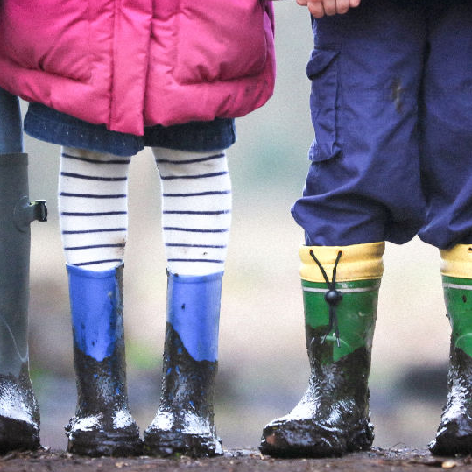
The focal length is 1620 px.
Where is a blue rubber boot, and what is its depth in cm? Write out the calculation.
Position in the image: (101, 368)
Opposite edges: (94, 271), (105, 455)
Size in the image = √((105 − 94)² + (455 − 271)²) = 184 px
Real size ≈ 22.4 cm
Depth = focal length × real size / size in the image = 1620 × 22.4 / 184 = 197.2 cm
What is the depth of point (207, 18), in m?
1.92
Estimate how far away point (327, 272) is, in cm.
196.7
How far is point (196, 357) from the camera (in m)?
1.97
